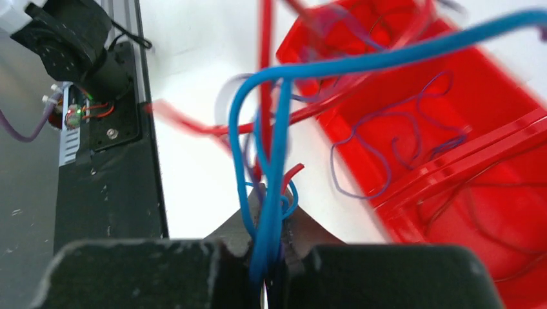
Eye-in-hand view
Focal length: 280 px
The straight-line distance between the surface at [304, 207] and the surface at [303, 233] is 9 inches.
The surface at [36, 149] and the surface at [304, 207] differ in depth, and the closer of them is the surface at [304, 207].
Of the surface at [374, 115] and the surface at [303, 233], the more distant from the viewpoint is the surface at [374, 115].
From where the picture was taken, the surface at [28, 281] is about 12 inches away.
The camera depth at the surface at [247, 227] is 3 inches.
As the crow flies, the surface at [374, 115] to the surface at [94, 13] is 14 inches.
